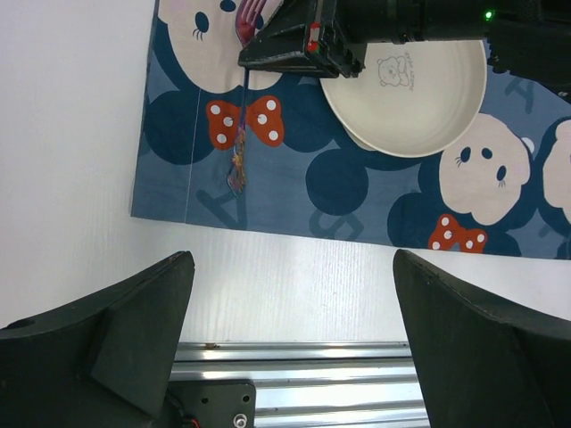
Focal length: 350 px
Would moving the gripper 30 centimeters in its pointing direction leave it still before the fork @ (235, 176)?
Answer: No.
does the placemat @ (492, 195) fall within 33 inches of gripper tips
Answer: Yes.
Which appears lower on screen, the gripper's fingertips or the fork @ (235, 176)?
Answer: The gripper's fingertips.
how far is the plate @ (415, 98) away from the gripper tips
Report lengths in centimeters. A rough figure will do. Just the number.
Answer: 32
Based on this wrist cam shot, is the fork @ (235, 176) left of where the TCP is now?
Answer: Yes.
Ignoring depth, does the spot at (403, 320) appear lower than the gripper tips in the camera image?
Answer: Yes.
